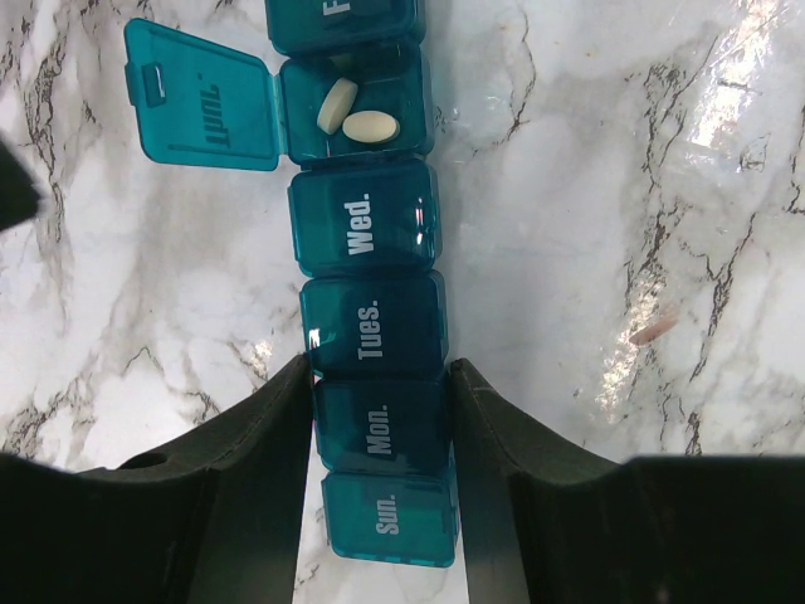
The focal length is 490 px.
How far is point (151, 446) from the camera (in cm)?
18.8
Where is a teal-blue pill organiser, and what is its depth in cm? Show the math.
Position in the image: (365, 220)
Endpoints: (292, 225), (438, 213)
Size in the image = √((438 − 292)² + (225 − 213)²) = 146 px
True size ≈ 4.0 cm
Distance from the camera = focal length × true size ÷ size in the image = 490 × 4.0 ÷ 146 = 13.4 cm
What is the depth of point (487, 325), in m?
0.15
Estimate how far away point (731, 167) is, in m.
0.13
